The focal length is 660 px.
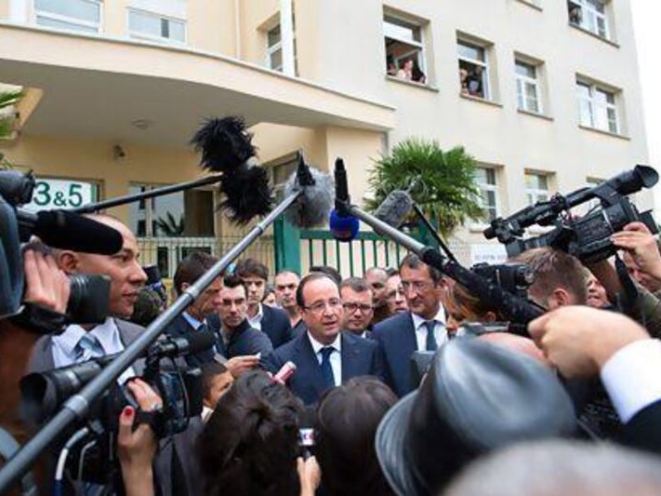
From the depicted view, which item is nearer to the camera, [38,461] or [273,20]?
[38,461]

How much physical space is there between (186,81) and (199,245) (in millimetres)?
2674

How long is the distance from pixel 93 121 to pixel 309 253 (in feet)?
11.7

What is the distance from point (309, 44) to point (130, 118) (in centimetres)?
330

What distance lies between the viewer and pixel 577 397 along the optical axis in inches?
46.4

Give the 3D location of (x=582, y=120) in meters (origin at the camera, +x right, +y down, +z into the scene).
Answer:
(5.94, -3.00, 15.60)

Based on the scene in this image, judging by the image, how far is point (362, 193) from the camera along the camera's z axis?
1069 centimetres

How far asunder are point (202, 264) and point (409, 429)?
331 cm

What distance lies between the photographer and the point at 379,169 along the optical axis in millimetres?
10149

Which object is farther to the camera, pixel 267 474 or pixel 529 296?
pixel 529 296

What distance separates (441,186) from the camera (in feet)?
32.3

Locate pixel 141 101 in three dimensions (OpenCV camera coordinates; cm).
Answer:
(-251, -194, 875)

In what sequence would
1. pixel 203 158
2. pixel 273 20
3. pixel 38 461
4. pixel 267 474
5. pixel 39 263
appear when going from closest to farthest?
pixel 38 461, pixel 39 263, pixel 267 474, pixel 203 158, pixel 273 20

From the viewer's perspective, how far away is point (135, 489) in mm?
1574

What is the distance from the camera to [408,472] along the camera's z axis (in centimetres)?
104

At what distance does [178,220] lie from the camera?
36.3 ft

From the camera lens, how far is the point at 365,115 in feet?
34.5

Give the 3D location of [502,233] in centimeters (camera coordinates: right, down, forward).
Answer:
(66, -6, 254)

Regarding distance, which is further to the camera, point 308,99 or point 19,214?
point 308,99

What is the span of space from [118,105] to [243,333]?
5.57 metres

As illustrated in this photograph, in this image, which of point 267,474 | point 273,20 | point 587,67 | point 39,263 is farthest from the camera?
point 587,67

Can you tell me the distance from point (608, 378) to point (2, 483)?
0.94 metres

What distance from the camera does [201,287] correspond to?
5.04 feet
